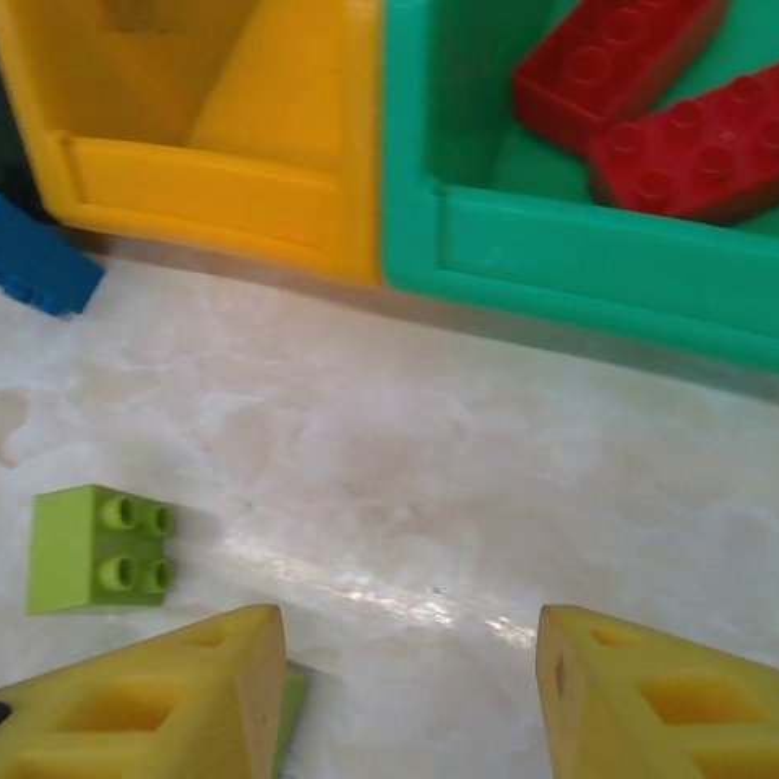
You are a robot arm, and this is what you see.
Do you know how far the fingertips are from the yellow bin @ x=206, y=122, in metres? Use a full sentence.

The gap from the gripper tips to the yellow bin @ x=206, y=122 is around 0.217m.

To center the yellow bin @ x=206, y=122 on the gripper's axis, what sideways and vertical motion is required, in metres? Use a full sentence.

The sideways and vertical offset from the gripper's axis to the yellow bin @ x=206, y=122 is 0.076m left and 0.061m up.

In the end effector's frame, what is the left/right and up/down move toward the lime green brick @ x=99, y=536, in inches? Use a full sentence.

To center the lime green brick @ x=99, y=536 on the tool axis, the gripper moves 3.2in left and 1.3in down.

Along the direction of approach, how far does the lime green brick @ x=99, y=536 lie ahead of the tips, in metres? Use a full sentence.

To be level with the lime green brick @ x=99, y=536, the gripper must still advance 0.066m.

